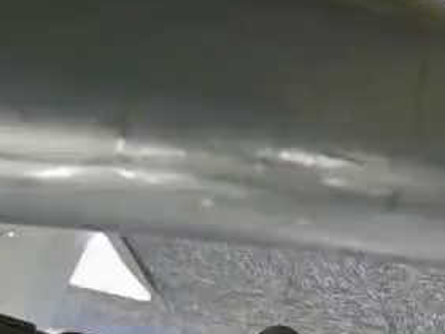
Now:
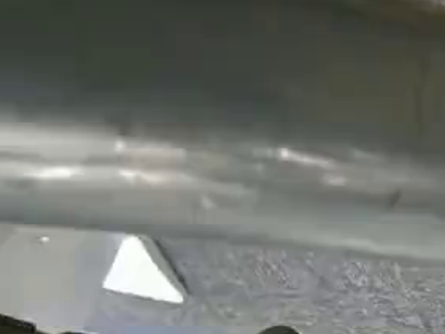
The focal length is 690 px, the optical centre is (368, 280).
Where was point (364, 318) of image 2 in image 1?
[330, 318]
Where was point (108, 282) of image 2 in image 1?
[75, 278]
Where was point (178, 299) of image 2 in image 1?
[146, 297]
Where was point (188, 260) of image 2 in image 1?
[156, 257]
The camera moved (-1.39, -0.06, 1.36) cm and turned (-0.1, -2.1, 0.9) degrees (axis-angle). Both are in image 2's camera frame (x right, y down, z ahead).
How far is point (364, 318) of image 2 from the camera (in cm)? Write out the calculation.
In image 1: (330, 318)
Lens distortion: small
Without the rotation = (330, 318) rotated by (0.1, 2.1, -0.9) degrees = (356, 317)
Disparity in x = 356 - 364 = -8 px, too small to triangulate
Depth ≈ 114.5 cm
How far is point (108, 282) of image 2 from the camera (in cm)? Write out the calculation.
In image 1: (75, 278)
Lens distortion: small
Without the rotation = (75, 278) rotated by (0.1, 2.1, -0.9) degrees = (104, 281)
Disparity in x = 104 - 108 = -4 px, too small to triangulate
Depth ≈ 138.4 cm
